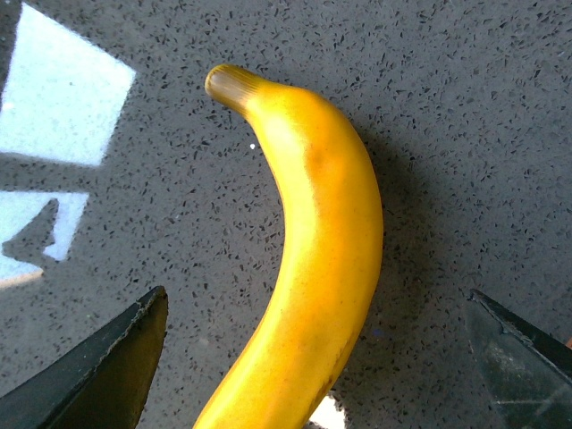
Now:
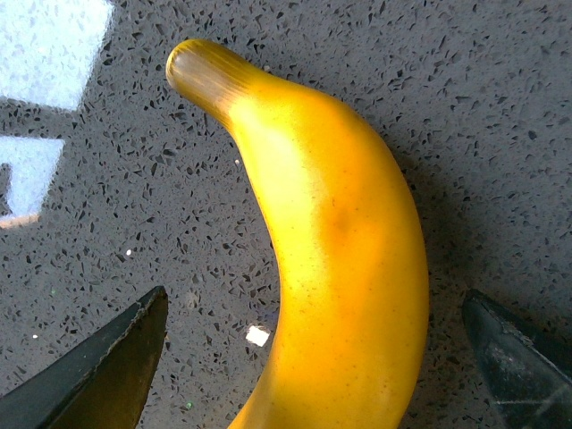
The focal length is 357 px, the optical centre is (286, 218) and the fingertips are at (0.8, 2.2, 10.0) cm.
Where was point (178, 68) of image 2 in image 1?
[213, 81]
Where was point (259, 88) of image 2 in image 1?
[264, 88]
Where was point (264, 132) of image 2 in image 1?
[268, 114]
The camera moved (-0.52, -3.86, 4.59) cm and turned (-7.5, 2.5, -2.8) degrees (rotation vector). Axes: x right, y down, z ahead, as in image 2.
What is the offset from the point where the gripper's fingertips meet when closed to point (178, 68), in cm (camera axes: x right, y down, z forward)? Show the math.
In image 1: (213, 81)
Lens distortion: small
With the camera's turn undone = (213, 81) rotated by (7.5, -2.5, 2.8) degrees = (200, 18)
Shift in y = 18 - 68 = -50 px
Pixels from centre = 18 - 218 = -200 px
Depth = (focal length × move down - pixels from centre × move ahead) / shift = (357 × (-3.86) - (-200) × 4.59) / (-50) = (-1378.02 - (-918)) / (-50) = -460.02 / (-50) = 9.2 cm
Right of the camera = (x - centre x) × depth / focal length = (178 - 286) × 9.2 / 357 = -2.8 cm
Down from the camera = (y - centre y) × depth / focal length = (68 - 218) × 9.2 / 357 = -3.9 cm
Offset = (right, down, depth) - fingertips = (-2.8, -3.9, 9.2) - (0.8, 2.2, 10.0) = (-3.6, -6.1, -0.8) cm
Between the fingers? no
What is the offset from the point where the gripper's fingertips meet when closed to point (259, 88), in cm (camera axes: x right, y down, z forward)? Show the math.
In image 1: (264, 88)
Lens distortion: small
With the camera's turn undone = (264, 88) rotated by (7.5, -2.5, 2.8) degrees = (254, 30)
Shift in y = 30 - 88 = -58 px
Pixels from centre = 30 - 218 = -188 px
Depth = (focal length × move down - pixels from centre × move ahead) / shift = (357 × (-3.86) - (-188) × 4.59) / (-58) = (-1378.02 - (-862.92)) / (-58) = -515.1 / (-58) = 8.9 cm
Right of the camera = (x - centre x) × depth / focal length = (259 - 286) × 8.9 / 357 = -0.7 cm
Down from the camera = (y - centre y) × depth / focal length = (88 - 218) × 8.9 / 357 = -3.2 cm
Offset = (right, down, depth) - fingertips = (-0.7, -3.2, 8.9) - (0.8, 2.2, 10.0) = (-1.5, -5.4, -1.1) cm
Between the fingers? no
